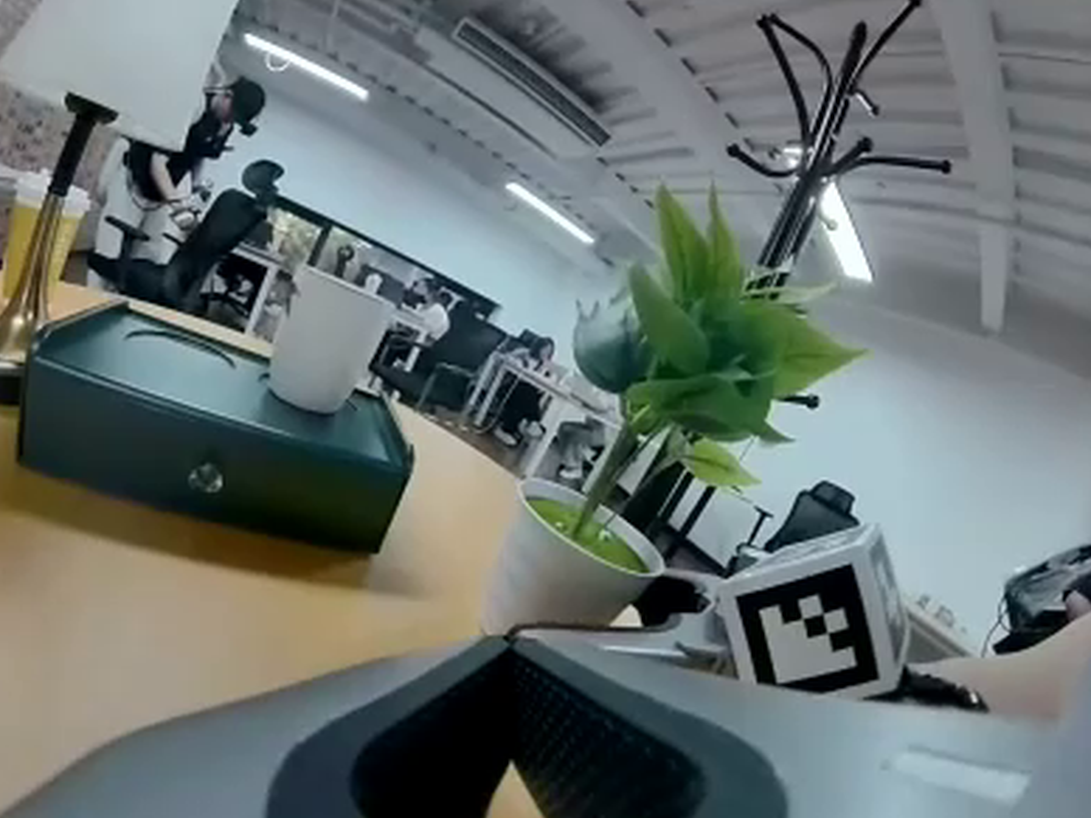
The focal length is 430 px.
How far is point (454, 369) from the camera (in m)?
2.412
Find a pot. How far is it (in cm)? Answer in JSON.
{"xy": [575, 560], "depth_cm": 22.4}
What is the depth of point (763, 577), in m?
0.159
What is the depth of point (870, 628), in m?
0.131
